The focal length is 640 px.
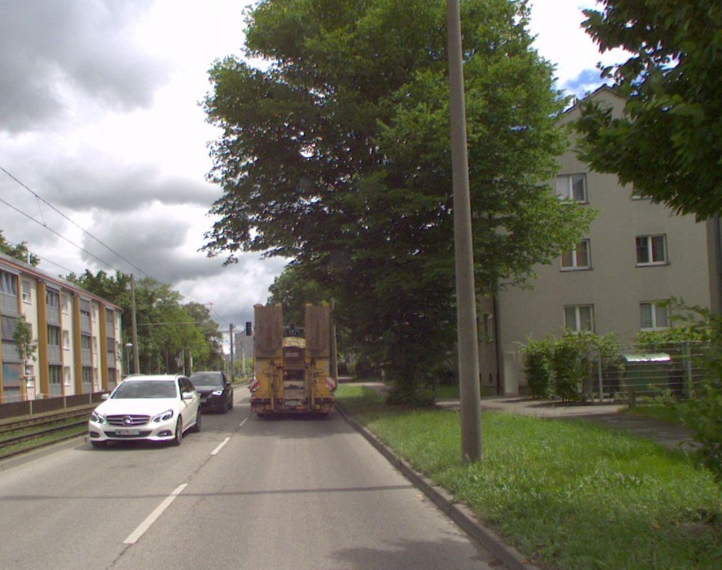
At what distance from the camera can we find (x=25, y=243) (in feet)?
200

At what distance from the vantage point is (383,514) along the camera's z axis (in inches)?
257

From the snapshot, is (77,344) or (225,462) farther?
(77,344)

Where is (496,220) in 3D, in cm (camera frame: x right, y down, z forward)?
(391, -182, 2050)

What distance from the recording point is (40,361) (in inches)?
1532

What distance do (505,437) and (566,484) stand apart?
3.94 m

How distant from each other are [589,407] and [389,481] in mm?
11973

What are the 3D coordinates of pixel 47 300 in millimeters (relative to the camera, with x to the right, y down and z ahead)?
(-21187, 971, 40433)

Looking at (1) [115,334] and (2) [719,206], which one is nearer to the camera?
(2) [719,206]

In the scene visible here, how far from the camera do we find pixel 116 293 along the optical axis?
204 feet

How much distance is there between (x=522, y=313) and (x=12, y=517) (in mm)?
22405

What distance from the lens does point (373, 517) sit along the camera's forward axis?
6.39 m

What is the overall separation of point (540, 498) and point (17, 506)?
566 centimetres

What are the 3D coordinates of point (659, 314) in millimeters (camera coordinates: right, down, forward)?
(11446, 1316, 27000)

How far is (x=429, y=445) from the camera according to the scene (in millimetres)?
9696

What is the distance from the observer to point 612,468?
728 cm

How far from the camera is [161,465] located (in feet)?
32.4

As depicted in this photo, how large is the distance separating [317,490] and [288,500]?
74cm

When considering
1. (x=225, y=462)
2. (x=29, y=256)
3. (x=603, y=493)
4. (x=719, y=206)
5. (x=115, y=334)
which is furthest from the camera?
(x=29, y=256)

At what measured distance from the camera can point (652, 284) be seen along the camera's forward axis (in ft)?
88.6

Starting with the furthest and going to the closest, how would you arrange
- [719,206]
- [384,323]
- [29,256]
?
[29,256] > [384,323] > [719,206]

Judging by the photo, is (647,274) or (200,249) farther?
(647,274)

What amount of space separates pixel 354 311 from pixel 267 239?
365 centimetres
